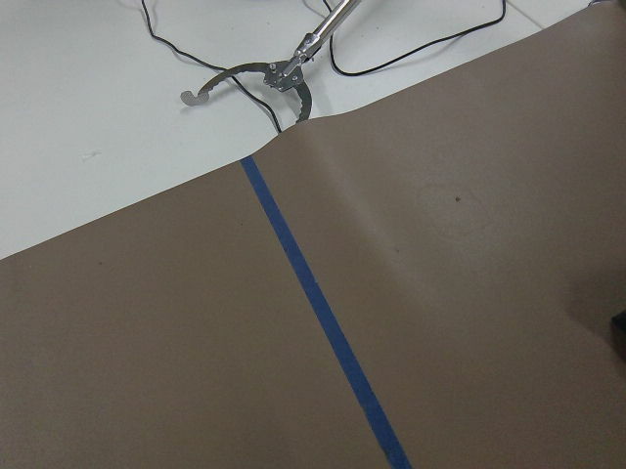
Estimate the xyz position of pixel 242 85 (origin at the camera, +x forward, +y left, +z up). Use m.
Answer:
(0.564, 0.089, 0.188)

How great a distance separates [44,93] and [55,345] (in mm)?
442

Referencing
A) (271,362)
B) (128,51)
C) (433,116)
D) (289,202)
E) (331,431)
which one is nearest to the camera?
(331,431)

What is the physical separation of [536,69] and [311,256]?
24.8cm

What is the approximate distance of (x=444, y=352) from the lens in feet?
0.876

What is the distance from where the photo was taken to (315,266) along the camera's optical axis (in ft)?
1.008

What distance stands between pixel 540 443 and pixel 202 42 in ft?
1.972

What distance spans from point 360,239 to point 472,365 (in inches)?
4.20

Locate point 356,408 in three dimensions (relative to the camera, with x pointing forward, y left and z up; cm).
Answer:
(25.7, -2.4, -9.7)

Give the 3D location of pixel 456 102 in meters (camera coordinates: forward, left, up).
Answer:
(0.368, -0.115, 0.109)

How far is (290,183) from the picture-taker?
34.5 cm

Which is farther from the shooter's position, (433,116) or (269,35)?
(269,35)

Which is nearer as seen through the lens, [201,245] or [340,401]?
[340,401]

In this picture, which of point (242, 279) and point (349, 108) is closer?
point (242, 279)

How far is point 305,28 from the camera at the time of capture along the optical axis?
611 millimetres

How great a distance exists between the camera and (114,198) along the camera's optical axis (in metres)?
0.495

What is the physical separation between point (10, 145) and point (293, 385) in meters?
0.507

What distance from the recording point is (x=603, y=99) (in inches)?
13.78

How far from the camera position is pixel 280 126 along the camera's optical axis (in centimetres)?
52.3

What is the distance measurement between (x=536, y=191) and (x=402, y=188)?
92mm

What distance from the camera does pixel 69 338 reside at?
0.303 meters

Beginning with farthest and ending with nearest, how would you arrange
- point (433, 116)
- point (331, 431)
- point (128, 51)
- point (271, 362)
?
1. point (128, 51)
2. point (433, 116)
3. point (271, 362)
4. point (331, 431)

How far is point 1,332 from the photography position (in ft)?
1.023
